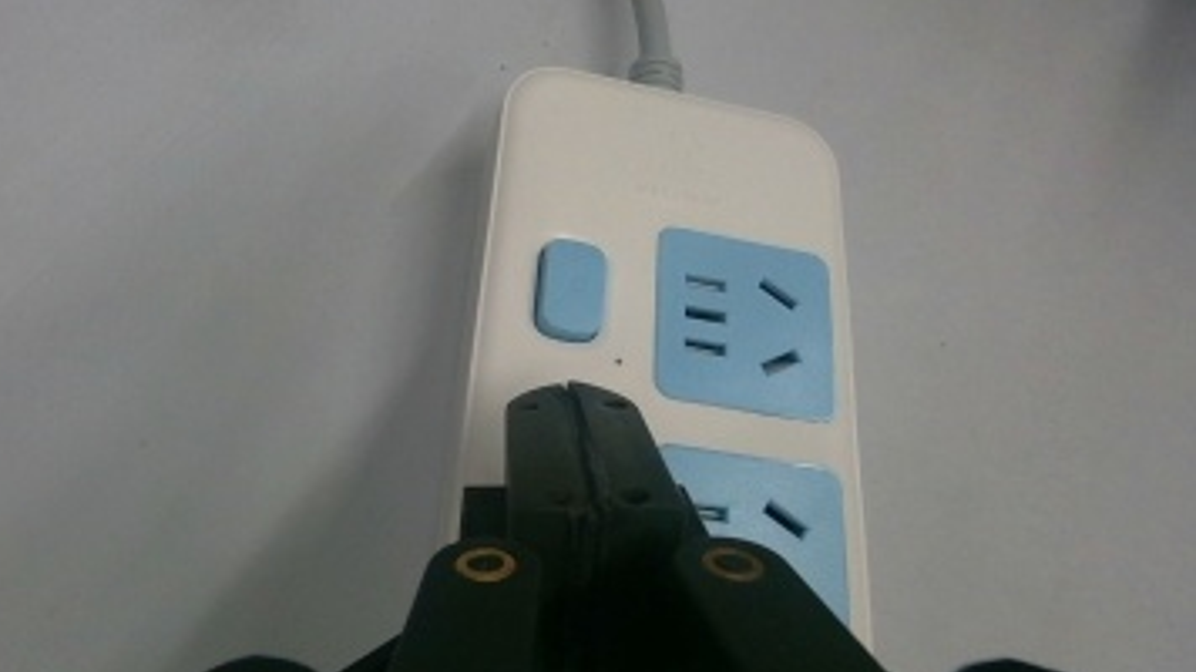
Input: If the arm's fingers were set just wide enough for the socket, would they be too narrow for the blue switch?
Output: No
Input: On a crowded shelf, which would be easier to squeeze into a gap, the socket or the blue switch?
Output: The blue switch
